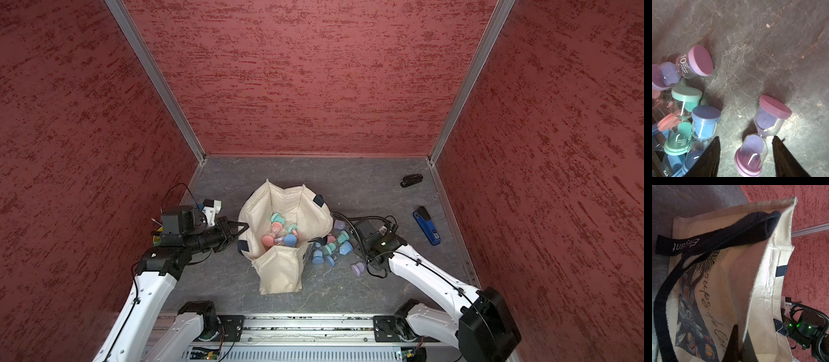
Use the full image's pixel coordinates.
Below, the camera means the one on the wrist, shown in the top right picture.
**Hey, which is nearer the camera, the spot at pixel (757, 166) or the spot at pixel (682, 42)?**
The spot at pixel (757, 166).

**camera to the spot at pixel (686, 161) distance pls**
The depth is 17.0 cm.

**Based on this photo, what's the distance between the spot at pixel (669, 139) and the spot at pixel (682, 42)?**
Roughly 16.1 cm.

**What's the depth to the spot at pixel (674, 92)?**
That's 15.0 cm.

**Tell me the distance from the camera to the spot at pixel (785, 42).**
That's 13.8 cm.

